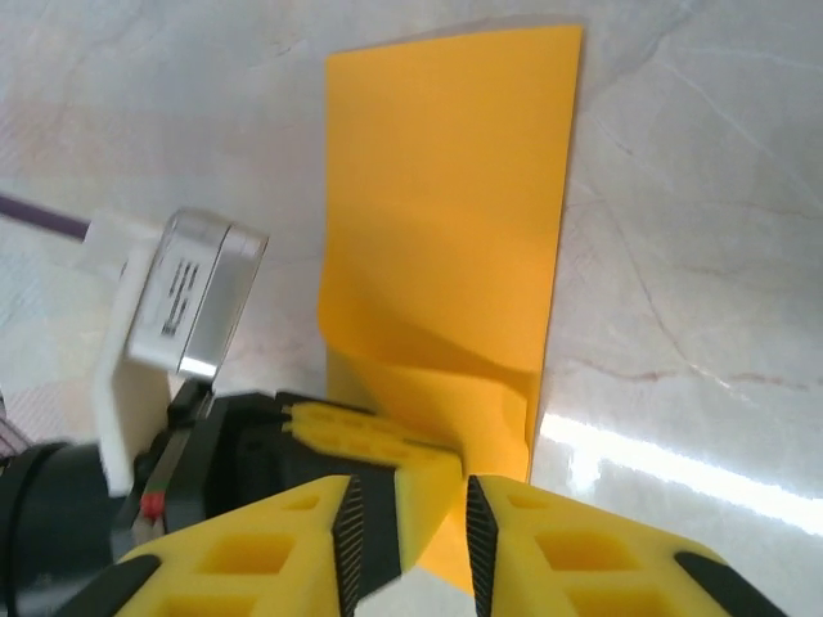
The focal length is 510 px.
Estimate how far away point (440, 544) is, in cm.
19.9
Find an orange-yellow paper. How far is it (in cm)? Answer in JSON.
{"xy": [450, 129], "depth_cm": 15.9}
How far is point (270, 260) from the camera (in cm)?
22.7
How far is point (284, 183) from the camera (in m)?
0.211
